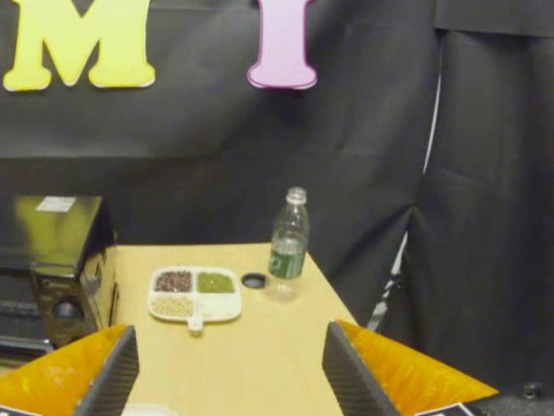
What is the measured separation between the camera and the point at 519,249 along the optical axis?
2.402 feet

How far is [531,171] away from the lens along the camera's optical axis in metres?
0.704

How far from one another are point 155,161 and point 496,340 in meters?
0.947

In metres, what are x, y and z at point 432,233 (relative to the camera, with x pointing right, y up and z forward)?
(0.425, -0.083, 0.958)

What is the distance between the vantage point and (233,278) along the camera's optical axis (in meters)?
0.650

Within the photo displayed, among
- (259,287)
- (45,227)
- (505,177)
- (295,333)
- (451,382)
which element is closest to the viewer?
(451,382)

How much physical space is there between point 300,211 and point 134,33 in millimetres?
553

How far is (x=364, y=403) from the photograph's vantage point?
0.101m

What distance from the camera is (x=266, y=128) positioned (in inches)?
32.80

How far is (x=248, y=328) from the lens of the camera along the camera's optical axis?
55.8 centimetres

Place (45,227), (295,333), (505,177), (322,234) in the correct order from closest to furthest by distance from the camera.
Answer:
(45,227), (295,333), (505,177), (322,234)

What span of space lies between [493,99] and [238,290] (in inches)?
30.00

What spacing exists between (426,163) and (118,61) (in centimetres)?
83.0

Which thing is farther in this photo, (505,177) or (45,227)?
(505,177)

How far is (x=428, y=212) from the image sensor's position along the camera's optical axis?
3.191 ft

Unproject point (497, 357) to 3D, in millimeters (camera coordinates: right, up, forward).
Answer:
(559, -423, 745)

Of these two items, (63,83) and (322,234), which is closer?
(63,83)

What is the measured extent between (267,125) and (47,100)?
49.9cm

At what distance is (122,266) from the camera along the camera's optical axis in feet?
2.160

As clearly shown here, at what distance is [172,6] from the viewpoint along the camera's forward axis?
26.89 inches

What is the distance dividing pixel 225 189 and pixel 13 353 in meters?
0.594

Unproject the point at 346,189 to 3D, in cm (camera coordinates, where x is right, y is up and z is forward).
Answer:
(17.7, 5.2, 94.5)

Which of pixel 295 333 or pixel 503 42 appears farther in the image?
pixel 503 42
